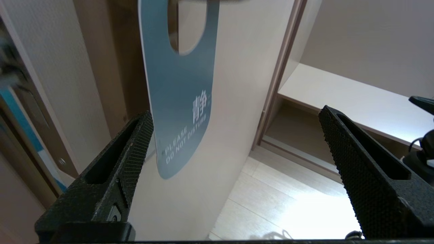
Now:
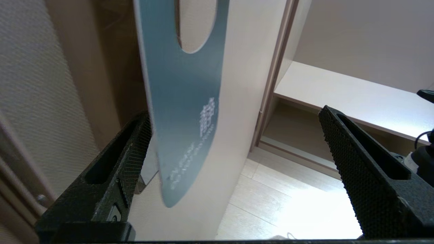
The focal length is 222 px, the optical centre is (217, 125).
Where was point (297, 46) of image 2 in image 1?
[304, 48]
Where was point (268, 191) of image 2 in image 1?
[267, 189]
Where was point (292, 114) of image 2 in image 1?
[296, 115]
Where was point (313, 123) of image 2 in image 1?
[316, 126]
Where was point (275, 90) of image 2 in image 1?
[279, 91]
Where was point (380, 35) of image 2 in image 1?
[387, 41]
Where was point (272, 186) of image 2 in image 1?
[271, 185]
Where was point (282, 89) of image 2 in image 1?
[286, 90]
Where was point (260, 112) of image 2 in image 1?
[263, 111]
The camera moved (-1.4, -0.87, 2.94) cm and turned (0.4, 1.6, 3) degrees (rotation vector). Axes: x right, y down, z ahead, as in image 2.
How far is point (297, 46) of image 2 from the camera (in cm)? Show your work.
Same point in image 1: (304, 48)
Lens distortion: small
Without the rotation = (304, 48) rotated by (-0.4, -1.6, -3) degrees = (293, 46)
Disparity in x = 293 − 297 = -4 px, too small to triangulate
Depth by eye ≈ 119.9 cm
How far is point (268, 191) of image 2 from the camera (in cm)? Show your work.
Same point in image 1: (267, 189)
Lens distortion: small
Without the rotation = (267, 189) rotated by (-0.4, -1.6, -3) degrees = (264, 188)
Disparity in x = 264 − 268 = -4 px, too small to triangulate
Depth by eye ≈ 110.2 cm
